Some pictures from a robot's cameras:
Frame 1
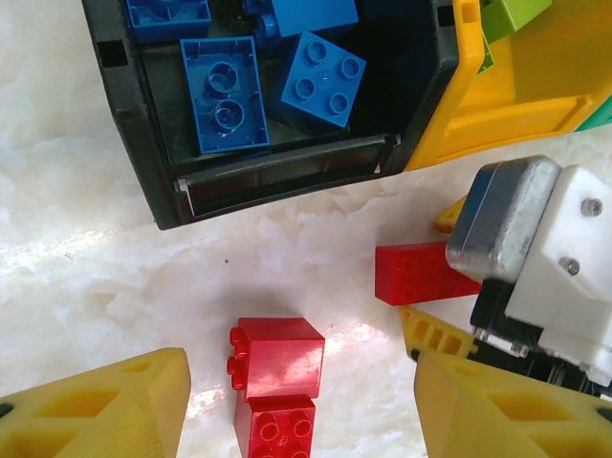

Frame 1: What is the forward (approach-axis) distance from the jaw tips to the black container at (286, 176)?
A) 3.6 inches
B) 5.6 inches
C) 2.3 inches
A)

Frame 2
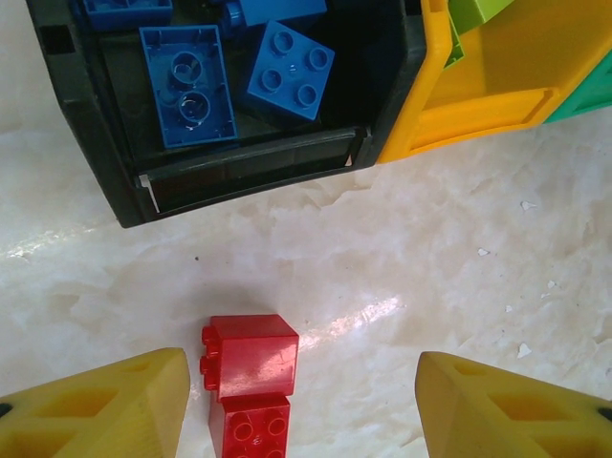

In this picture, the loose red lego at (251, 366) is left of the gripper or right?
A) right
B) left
B)

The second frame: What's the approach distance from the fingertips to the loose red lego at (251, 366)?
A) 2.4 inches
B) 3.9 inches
A)

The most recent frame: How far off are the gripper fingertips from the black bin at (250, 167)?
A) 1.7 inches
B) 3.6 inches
B)

